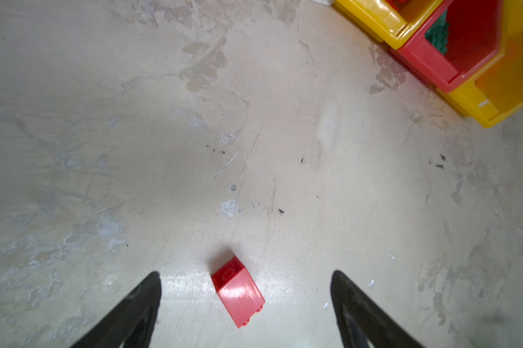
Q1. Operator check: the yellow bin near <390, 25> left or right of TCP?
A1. right

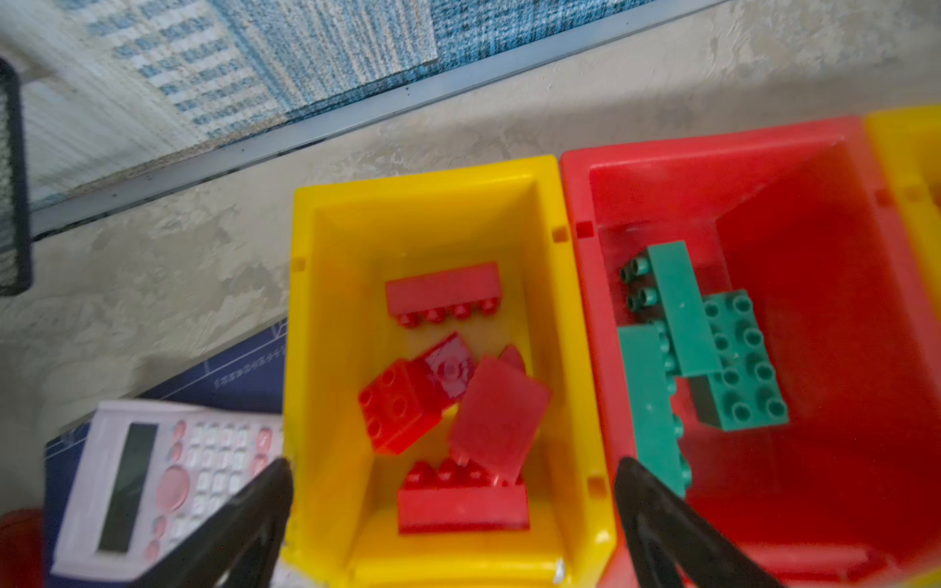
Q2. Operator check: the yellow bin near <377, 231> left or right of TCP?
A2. left

